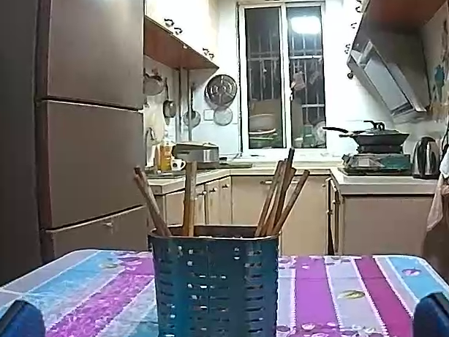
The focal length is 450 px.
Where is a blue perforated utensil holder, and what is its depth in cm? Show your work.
Position in the image: (216, 281)
Edge pixels: (156, 289), (276, 289)
Apparent span = 276 - 156 = 120 px
Real span ≈ 14.1 cm
Depth = focal length * real span / apparent span = 450 * 14.1 / 120 = 52.9 cm
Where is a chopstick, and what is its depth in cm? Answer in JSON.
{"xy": [188, 205], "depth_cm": 56.8}
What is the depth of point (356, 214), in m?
1.865
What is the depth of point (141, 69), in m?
1.600
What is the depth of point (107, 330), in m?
0.558
